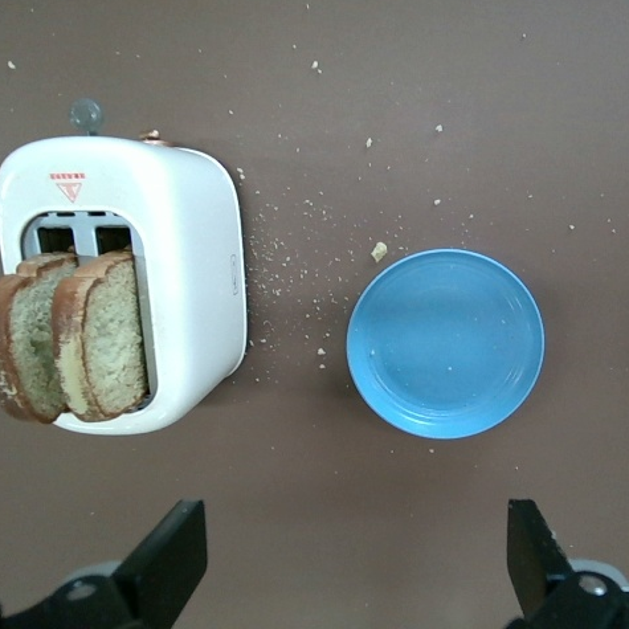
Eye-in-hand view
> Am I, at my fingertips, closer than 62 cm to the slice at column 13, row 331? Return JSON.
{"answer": true}
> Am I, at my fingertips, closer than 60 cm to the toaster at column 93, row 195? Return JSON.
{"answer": true}
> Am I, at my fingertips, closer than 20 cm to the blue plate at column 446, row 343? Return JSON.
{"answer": false}
